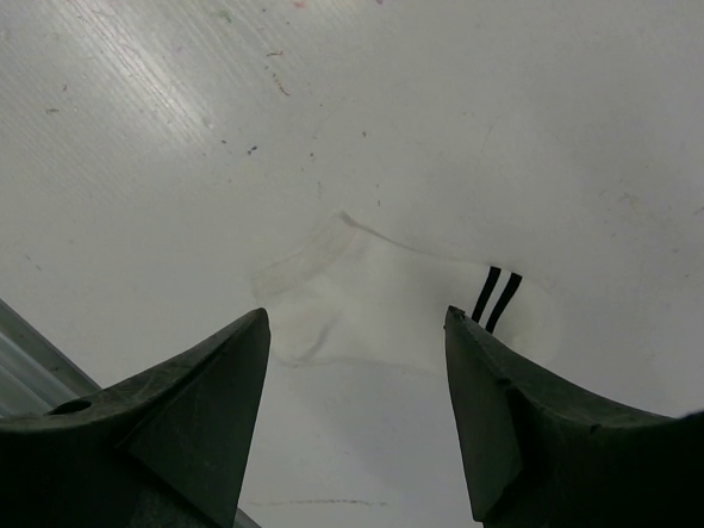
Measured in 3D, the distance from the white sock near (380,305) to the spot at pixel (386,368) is 46 millimetres.
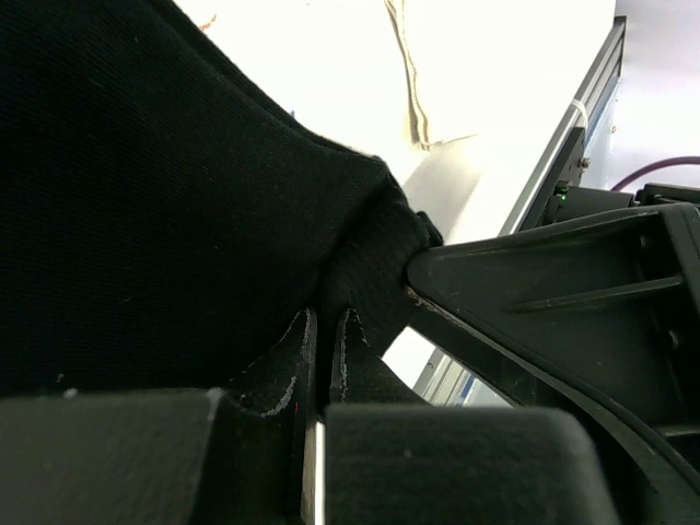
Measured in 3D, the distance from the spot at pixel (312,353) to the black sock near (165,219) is 47 millimetres.
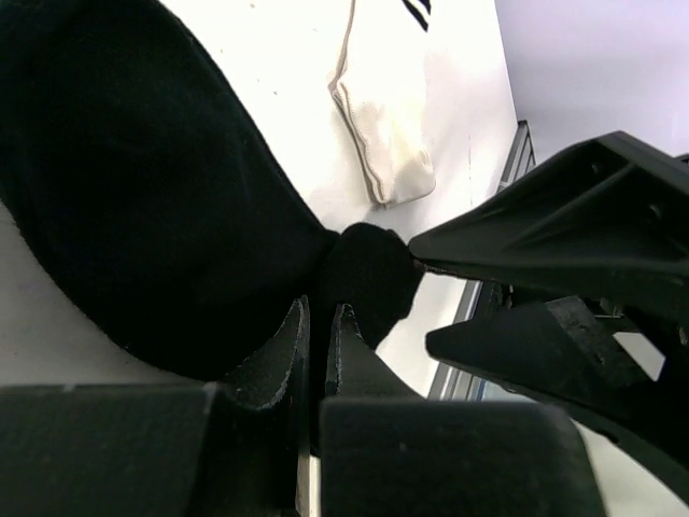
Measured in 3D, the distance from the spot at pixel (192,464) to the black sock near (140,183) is 88 millimetres.
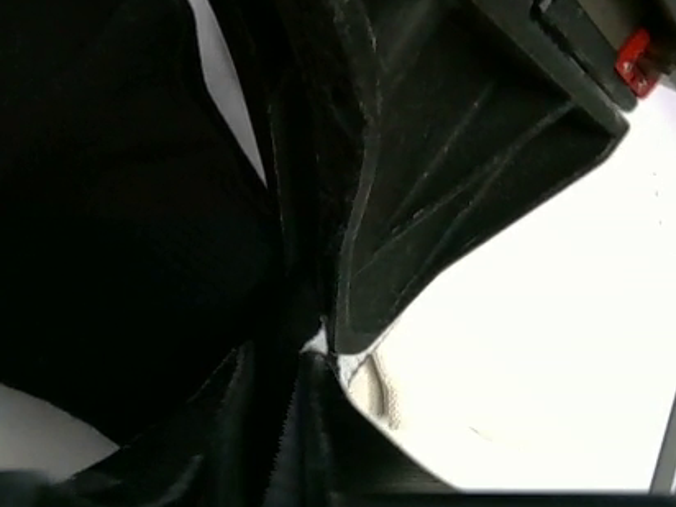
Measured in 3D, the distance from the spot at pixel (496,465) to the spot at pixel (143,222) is 147 millimetres.
